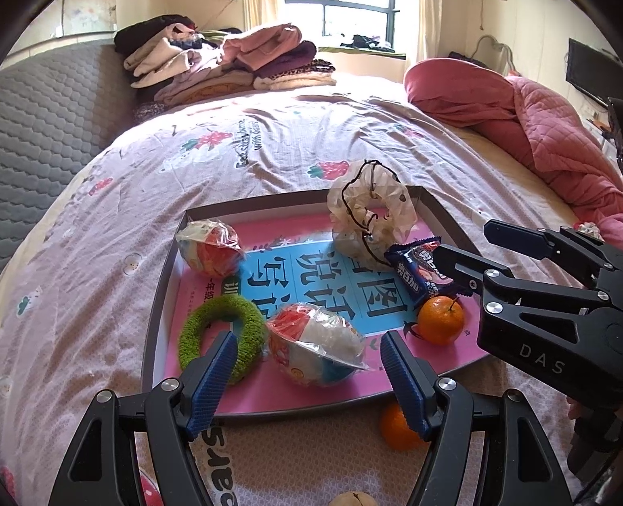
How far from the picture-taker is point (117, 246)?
0.862ft

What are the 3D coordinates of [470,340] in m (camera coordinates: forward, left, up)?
(0.174, -0.138, -0.074)

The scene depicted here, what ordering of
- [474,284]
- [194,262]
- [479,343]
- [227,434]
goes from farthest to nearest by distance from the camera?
[194,262] > [227,434] > [474,284] > [479,343]

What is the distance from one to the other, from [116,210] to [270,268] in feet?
1.03

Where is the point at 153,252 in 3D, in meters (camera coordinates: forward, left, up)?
(0.257, 0.190, 0.003)

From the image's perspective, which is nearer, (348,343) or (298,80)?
(348,343)

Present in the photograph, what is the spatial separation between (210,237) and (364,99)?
0.73m

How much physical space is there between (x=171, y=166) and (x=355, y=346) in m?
0.45

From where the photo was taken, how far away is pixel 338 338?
5.39 inches

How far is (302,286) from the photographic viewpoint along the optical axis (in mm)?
223

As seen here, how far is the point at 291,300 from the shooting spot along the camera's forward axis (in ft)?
0.70

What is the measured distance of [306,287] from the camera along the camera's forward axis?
222 millimetres

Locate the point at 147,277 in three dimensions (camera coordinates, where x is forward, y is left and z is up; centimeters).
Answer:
(23.2, 18.2, -2.5)

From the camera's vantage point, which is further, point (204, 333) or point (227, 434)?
point (204, 333)

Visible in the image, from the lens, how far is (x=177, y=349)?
6.27 inches

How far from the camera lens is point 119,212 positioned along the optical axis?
0.32m

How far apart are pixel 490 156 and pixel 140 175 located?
0.80 m

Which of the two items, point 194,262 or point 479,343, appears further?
point 194,262

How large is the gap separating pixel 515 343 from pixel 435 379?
0.04 m

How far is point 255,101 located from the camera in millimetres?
670

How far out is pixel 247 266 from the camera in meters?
0.24

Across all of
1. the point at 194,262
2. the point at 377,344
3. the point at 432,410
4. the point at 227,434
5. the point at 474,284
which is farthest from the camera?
the point at 194,262

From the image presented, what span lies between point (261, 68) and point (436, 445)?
120.6cm
